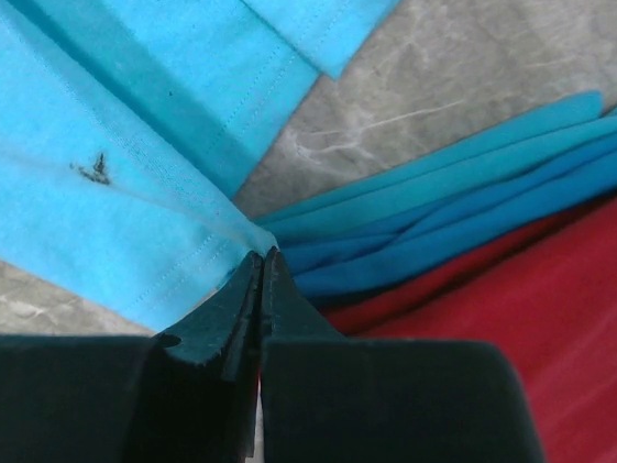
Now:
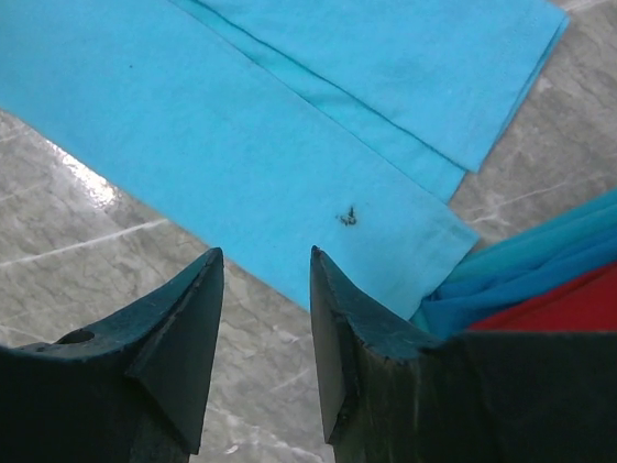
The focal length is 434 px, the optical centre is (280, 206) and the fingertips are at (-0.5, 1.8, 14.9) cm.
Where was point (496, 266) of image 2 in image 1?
[336, 228]
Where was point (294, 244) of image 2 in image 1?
[7, 181]
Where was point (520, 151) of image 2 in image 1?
[412, 43]
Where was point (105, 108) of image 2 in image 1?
out of view
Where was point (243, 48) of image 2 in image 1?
out of view
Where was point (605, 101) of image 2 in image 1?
out of view
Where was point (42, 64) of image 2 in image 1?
out of view
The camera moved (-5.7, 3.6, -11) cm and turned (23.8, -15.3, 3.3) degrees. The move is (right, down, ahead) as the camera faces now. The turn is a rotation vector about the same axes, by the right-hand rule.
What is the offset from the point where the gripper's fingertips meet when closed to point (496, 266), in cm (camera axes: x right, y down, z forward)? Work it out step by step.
Same point in image 1: (336, 228)
Lens distortion: small
Corrected for the turn = (336, 228) rotated by (-23.8, 15.3, -3.3) degrees = (485, 428)
Parallax in y = 428 - 266 = 162 px
Pixels from centre = 428 - 206 = 222 px
Depth = (focal length * move down - pixels from centre * move ahead) / parallax = (434 * 3.6 - 222 * (-11)) / 162 = (1562.4 - (-2442)) / 162 = 4004.4 / 162 = 24.7 cm
Right of the camera = (x - centre x) * depth / focal length = (496 - 280) * 24.7 / 434 = 12.3 cm
Down from the camera = (y - centre y) * depth / focal length = (266 - 206) * 24.7 / 434 = 3.4 cm
From the fingertips = (right, down, depth) - fingertips = (12.3, 3.4, 24.7) - (-0.5, 1.8, 14.9) = (12.8, 1.6, 9.8) cm
If I closed now, would that point be between the fingertips? no
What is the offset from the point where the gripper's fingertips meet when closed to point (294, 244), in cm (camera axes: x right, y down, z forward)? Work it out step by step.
Same point in image 1: (7, 181)
Lens distortion: small
Corrected for the turn = (7, 181) rotated by (-23.8, 15.3, -3.3) degrees = (141, 373)
Parallax in x = 141 - 294 = -153 px
Pixels from centre = 141 - 280 = -139 px
Depth = (focal length * move right - pixels from centre * move ahead) / parallax = (434 * (-5.7) - (-139) * (-11)) / (-153) = (-2473.8 - 1529) / (-153) = -4002.8 / (-153) = 26.2 cm
Right of the camera = (x - centre x) * depth / focal length = (294 - 280) * 26.2 / 434 = 0.8 cm
Down from the camera = (y - centre y) * depth / focal length = (244 - 206) * 26.2 / 434 = 2.3 cm
From the fingertips = (right, down, depth) - fingertips = (0.8, 2.3, 26.2) - (-0.5, 1.8, 14.9) = (1.3, 0.5, 11.3) cm
If I closed now, would that point be between the fingertips? no
